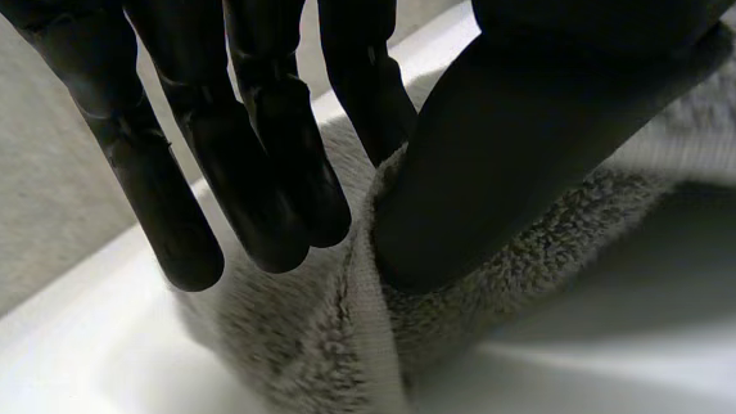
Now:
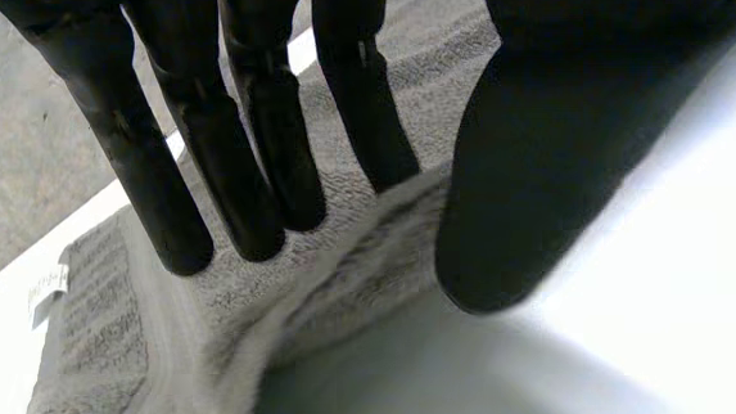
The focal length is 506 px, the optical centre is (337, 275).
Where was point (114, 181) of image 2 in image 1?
out of view
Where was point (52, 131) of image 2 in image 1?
out of view
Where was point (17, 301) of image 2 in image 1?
out of view
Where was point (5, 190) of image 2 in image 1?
out of view
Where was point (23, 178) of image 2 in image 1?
out of view
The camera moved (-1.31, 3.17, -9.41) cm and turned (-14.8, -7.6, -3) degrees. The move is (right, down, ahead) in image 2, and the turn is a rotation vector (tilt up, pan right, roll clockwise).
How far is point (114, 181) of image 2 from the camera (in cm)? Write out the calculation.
Match in image 1: out of view, so can't triangulate
Depth by eye: about 61.4 cm
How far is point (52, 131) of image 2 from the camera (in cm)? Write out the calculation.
Match in image 1: out of view, so can't triangulate
Depth by eye: about 57.5 cm
